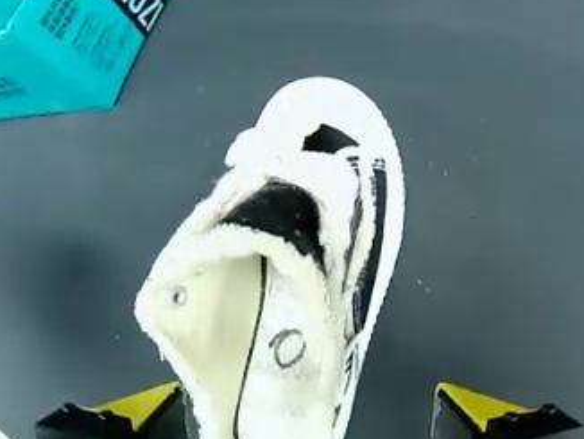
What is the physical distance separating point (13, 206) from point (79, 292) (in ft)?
0.533

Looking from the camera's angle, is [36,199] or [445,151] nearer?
[445,151]

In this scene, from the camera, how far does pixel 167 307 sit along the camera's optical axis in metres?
0.165

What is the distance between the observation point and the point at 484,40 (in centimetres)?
25.3

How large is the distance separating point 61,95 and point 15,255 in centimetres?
17.2

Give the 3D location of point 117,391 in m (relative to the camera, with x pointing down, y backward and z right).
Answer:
(0.134, -0.254, -0.140)

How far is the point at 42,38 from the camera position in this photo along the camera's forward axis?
0.739ft

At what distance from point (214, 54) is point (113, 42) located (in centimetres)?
10.2

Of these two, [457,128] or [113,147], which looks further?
[113,147]

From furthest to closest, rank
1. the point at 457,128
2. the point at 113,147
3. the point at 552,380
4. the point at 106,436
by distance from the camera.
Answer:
the point at 113,147, the point at 457,128, the point at 552,380, the point at 106,436

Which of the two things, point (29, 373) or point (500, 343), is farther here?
point (29, 373)

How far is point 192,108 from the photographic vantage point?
299mm

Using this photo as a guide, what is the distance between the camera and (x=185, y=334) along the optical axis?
17.3 cm

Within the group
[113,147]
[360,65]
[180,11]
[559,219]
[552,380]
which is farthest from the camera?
[180,11]

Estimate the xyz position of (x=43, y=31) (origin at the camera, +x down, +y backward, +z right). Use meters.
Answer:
(-0.153, -0.224, -0.197)

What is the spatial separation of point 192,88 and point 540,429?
1.065ft

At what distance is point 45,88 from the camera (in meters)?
0.290

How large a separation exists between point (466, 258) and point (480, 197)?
0.042 m

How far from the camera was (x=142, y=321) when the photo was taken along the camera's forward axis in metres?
0.159

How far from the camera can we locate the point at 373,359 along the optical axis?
0.711ft

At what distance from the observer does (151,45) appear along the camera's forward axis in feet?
1.112

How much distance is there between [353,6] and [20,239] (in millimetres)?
398

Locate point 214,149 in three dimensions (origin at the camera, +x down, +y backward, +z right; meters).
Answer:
(-0.054, -0.282, -0.060)
